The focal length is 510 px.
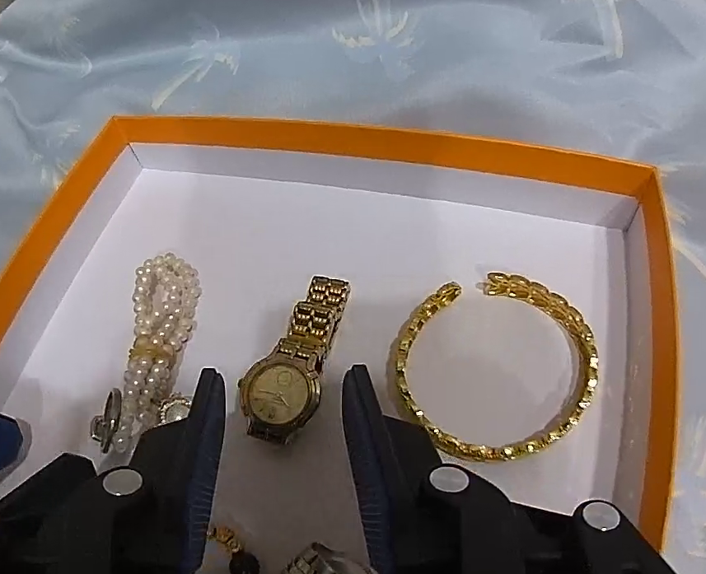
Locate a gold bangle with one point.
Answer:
(502, 364)

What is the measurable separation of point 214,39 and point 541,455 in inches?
8.45

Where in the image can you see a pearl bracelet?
[160, 335]

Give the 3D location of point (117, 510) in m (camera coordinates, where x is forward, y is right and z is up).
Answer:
(0.068, -0.035, -0.036)

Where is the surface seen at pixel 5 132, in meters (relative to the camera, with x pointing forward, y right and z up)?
(0.223, -0.189, 0.085)

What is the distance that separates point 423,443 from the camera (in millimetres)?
96

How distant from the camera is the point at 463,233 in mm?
167

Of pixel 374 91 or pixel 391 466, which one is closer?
pixel 391 466

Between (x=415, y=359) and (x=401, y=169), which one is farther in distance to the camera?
(x=401, y=169)

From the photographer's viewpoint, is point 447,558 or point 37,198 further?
point 37,198

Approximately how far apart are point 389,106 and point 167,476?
0.484ft

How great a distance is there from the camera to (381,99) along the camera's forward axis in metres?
0.181

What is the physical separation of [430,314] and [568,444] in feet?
0.186

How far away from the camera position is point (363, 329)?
0.509 ft

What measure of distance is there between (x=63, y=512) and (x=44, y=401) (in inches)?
4.16

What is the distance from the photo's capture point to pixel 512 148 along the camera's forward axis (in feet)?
0.486

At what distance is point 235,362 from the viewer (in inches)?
6.09

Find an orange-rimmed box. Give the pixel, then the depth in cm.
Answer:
[659, 300], 12.3 cm

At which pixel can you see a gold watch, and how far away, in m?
[291, 369], 0.140 m

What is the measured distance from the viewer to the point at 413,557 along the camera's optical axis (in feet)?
0.229

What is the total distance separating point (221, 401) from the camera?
111 mm
